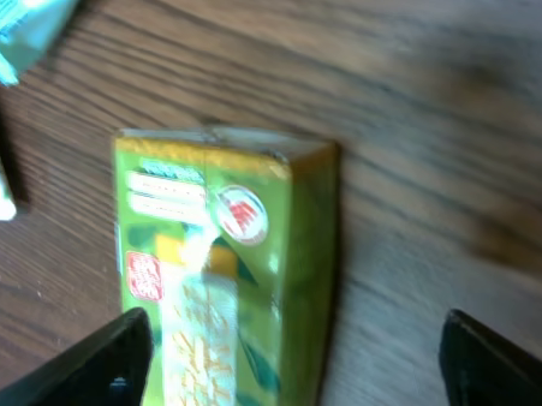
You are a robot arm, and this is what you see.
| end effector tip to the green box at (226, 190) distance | 4 cm |
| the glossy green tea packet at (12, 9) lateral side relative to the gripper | left |
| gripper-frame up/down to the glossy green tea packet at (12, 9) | 7 cm up |
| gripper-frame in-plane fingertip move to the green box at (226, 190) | 2 cm left, 3 cm up |
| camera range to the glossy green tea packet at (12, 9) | 14 cm |
